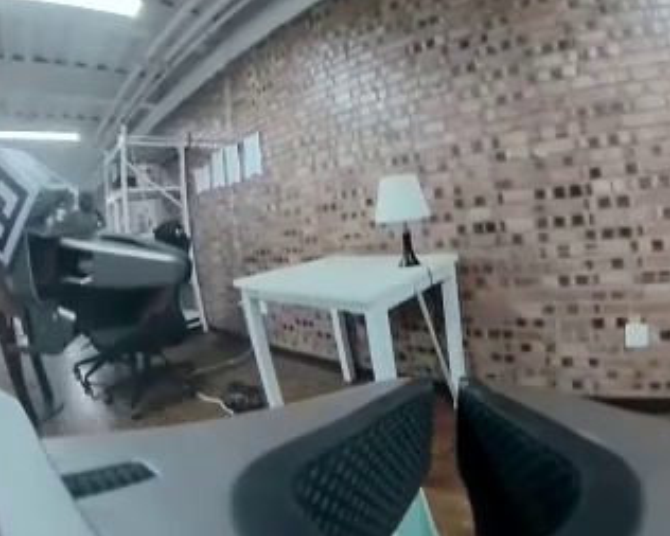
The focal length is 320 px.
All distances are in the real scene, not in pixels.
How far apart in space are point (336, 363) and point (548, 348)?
126.1cm

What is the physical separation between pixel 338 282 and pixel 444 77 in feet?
3.180

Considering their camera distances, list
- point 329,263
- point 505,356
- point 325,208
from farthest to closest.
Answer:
point 325,208 > point 329,263 > point 505,356

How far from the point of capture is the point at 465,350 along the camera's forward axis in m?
1.382

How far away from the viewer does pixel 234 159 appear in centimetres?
240.1

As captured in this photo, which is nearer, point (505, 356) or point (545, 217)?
point (545, 217)

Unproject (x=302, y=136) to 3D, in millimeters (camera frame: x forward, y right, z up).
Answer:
(1836, -221, 756)

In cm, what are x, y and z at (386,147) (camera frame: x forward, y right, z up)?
(144.2, 22.5, 57.1)

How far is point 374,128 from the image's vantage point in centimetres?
147.0

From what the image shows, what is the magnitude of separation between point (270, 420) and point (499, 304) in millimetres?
1328

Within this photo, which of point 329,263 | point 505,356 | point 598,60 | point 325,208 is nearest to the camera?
point 598,60

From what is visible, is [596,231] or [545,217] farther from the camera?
[545,217]

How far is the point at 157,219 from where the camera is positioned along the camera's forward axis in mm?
3350

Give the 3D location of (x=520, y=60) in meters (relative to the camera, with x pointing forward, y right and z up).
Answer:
(0.918, 0.670, 0.808)

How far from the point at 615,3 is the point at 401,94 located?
1005 millimetres

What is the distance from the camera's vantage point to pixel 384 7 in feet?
4.238

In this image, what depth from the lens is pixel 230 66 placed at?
7.634ft

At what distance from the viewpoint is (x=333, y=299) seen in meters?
1.027

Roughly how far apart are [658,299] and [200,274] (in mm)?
3401

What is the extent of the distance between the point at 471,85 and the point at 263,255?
1.731m

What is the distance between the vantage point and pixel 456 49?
1.090 metres

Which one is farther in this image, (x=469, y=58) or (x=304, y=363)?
(x=304, y=363)

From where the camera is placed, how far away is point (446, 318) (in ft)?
4.322
